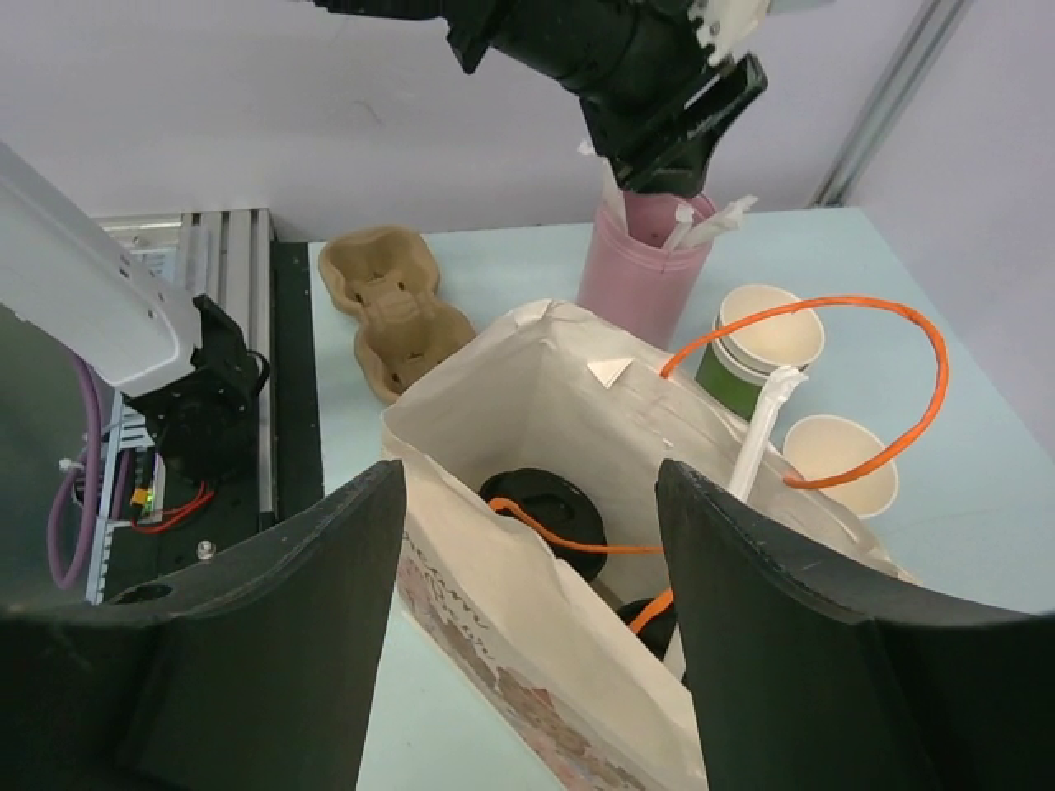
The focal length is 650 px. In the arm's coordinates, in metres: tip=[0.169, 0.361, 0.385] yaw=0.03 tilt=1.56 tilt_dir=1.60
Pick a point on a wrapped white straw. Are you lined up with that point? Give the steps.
Wrapped white straw: at (762, 432)
Going straight down, the gripper lands at: (467, 755)
Offset right in the image ≈ 0.115 m
Offset up in the image ≈ 0.085 m
Image right, in the arm's axes = (cos(yaw), sin(yaw)) = (cos(0.03), sin(0.03)) = (1.000, 0.030)
Image up, in the arm's axes = (-sin(yaw), cos(yaw)) = (-0.030, 1.000)
Move = offset right · image right + offset up · image up = 0.115 · (1.000, 0.030) + 0.085 · (-0.030, 1.000) = (0.112, 0.088) m
New position = tip + move = (0.169, 0.361) + (0.112, 0.088) = (0.281, 0.449) m
Length of the move = √(0.112² + 0.088²) = 0.142 m
Lined up (within 0.02 m)? 0.142 ≥ 0.02, so no
